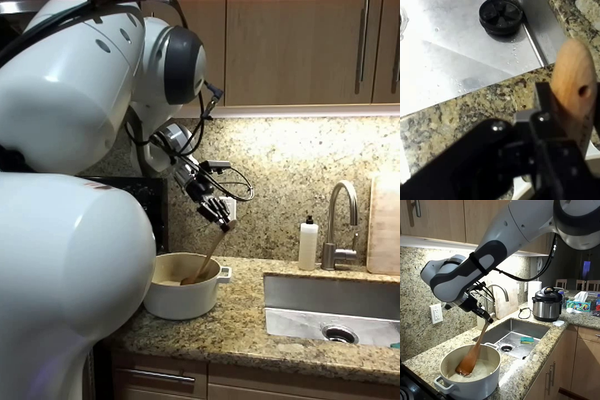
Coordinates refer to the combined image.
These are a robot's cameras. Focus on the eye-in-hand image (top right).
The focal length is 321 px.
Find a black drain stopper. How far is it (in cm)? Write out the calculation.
Position in the image: (501, 16)
Endpoints: (479, 21), (523, 12)
Size in pixels = √((523 − 479)² + (21 − 12)²) = 45 px
Actual size ≈ 8.7 cm
Depth = focal length × actual size / size in pixels = 321 × 8.7 / 45 = 62.1 cm
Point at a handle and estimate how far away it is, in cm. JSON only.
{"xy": [573, 70], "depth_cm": 15.2}
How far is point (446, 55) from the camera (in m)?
0.611
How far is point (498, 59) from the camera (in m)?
0.611
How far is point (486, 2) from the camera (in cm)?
62.7
